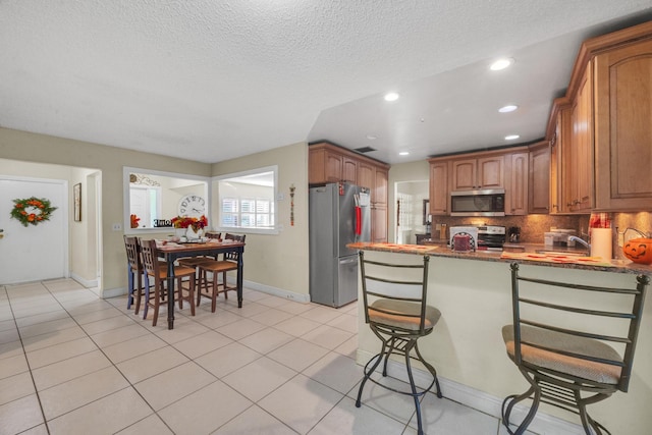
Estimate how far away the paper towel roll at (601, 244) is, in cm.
204.3
